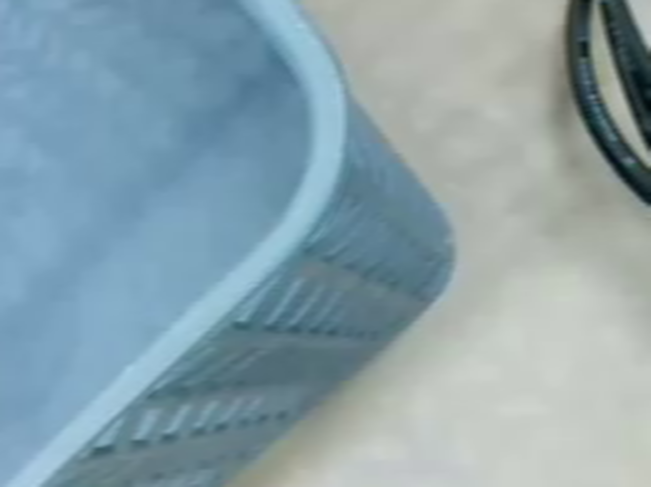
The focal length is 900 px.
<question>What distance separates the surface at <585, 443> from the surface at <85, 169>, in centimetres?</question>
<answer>17.8</answer>
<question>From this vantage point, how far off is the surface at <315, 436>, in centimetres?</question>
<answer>24.9</answer>
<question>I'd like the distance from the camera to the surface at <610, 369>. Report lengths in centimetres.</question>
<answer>22.4</answer>
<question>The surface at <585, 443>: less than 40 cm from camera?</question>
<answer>yes</answer>
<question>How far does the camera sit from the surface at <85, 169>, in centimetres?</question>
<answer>28.8</answer>
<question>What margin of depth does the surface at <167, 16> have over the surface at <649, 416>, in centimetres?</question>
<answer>6.6</answer>
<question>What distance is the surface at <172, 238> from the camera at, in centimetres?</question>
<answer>27.3</answer>
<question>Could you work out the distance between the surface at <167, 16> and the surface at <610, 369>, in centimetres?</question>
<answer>17.6</answer>
